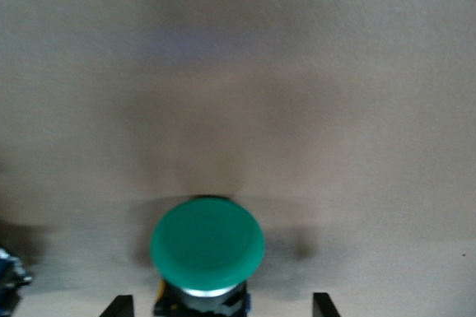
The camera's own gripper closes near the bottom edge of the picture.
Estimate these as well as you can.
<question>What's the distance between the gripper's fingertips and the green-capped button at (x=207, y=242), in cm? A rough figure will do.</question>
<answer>7 centimetres</answer>
